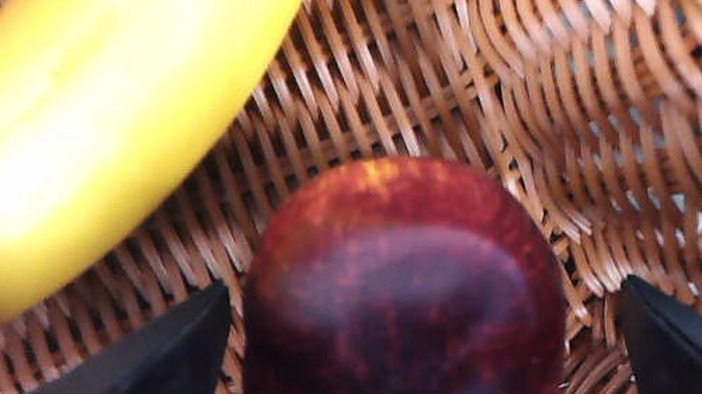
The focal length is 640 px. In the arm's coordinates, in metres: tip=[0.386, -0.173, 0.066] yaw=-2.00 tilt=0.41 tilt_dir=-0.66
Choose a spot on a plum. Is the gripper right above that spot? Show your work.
Plum: pixel (406, 318)
Spot straight below the gripper: (432, 296)
Offset right in the picture ≈ -0.007 m
Offset up in the picture ≈ 0.003 m
Picture right, in the arm's axes = (cos(yaw), sin(yaw)) = (cos(-2.00), sin(-2.00)) = (-0.416, -0.909)
Picture up, in the arm's axes = (-sin(yaw), cos(yaw)) = (0.909, -0.416)
Move = offset right * picture right + offset up * picture up = -0.007 * (-0.416, -0.909) + 0.003 * (0.909, -0.416) = (0.006, 0.005) m
Target = tip + move = (0.386, -0.173) + (0.006, 0.005) = (0.392, -0.168) m
Length of the move = sqrt(0.006^2 + 0.005^2) = 0.008 m
Lined up (within 0.02 m)? 0.008 < 0.02, so yes
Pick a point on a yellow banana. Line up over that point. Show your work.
Yellow banana: pixel (138, 59)
Spot straight below the gripper: (432, 296)
Offset right in the picture ≈ -0.048 m
Offset up in the picture ≈ 0.043 m
Picture right, in the arm's axes = (cos(yaw), sin(yaw)) = (cos(-2.00), sin(-2.00)) = (-0.416, -0.909)
Picture up, in the arm's axes = (-sin(yaw), cos(yaw)) = (0.909, -0.416)
Move = offset right * picture right + offset up * picture up = -0.048 * (-0.416, -0.909) + 0.043 * (0.909, -0.416) = (0.059, 0.026) m
Target = tip + move = (0.386, -0.173) + (0.059, 0.026) = (0.445, -0.147) m
Length of the move = sqrt(0.059^2 + 0.026^2) = 0.064 m
Lined up to begin with (within 0.02 m)? 0.064 >= 0.02, so no
